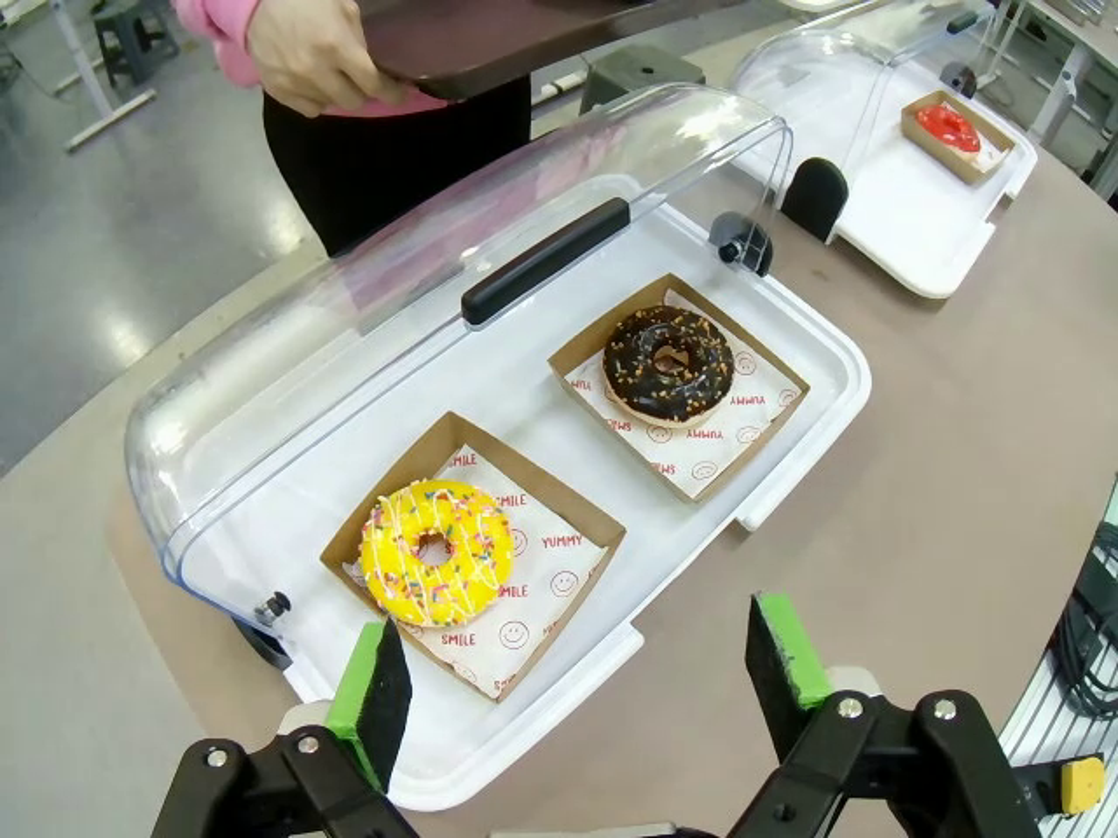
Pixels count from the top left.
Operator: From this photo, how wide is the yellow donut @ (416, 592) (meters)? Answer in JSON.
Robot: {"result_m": 0.092}
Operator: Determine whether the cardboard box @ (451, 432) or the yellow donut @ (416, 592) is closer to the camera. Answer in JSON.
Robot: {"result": "yellow donut"}
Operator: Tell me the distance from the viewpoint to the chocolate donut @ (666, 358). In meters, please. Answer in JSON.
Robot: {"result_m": 0.438}
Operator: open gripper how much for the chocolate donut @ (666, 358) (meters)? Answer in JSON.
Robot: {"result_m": 0.091}
